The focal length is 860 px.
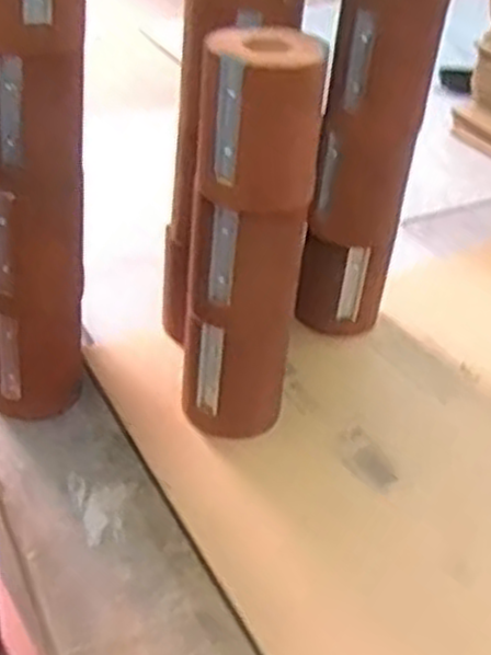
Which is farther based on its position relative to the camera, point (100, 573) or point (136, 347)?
point (136, 347)

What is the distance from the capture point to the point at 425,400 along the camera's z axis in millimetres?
736

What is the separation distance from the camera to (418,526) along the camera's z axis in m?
0.62

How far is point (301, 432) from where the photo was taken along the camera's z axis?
0.69 meters

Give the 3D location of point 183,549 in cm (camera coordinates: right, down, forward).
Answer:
(-4.3, 15.2, 60.2)

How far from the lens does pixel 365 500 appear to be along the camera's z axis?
638 mm

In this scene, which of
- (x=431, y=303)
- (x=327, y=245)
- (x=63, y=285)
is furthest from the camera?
(x=431, y=303)

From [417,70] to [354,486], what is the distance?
316 mm

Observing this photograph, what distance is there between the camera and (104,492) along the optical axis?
0.64m

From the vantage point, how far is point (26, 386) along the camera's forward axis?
67.3 cm

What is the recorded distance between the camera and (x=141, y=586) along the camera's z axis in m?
0.57

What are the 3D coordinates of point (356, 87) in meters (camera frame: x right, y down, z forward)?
(0.085, -0.184, 0.656)

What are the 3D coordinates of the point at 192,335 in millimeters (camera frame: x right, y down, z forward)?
(-40, 6, 643)

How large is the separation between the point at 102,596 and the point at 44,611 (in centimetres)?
3.8

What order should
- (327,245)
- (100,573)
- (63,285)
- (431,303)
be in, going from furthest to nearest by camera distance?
(431,303) → (327,245) → (63,285) → (100,573)

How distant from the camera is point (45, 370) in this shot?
67.3 cm

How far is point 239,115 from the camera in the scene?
525 millimetres

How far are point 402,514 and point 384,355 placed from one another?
18.9 cm

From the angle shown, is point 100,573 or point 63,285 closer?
point 100,573

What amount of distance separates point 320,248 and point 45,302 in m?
0.25

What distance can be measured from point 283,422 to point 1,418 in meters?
0.23

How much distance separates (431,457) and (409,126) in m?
0.26

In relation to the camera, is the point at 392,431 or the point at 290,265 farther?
the point at 392,431
